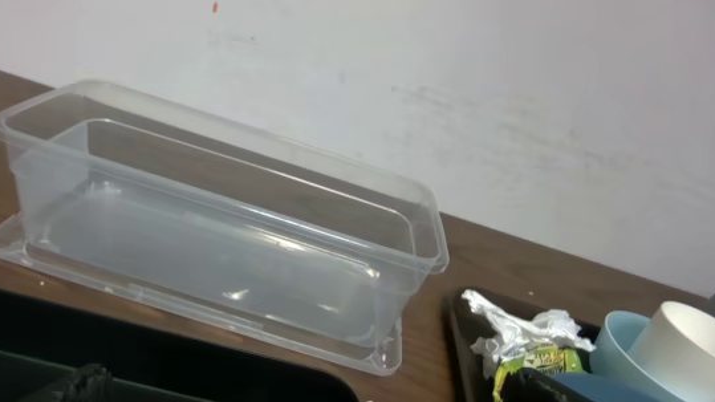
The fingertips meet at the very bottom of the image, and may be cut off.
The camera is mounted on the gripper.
Could you tell me how far to the left or right the white cup at pixel <679, 349> is from the fingers in mm?

289 millimeters right

How far ahead of the fingertips is the white cup at pixel <679, 349>, measured along the gripper's pointing direction in mm?

191 millimeters

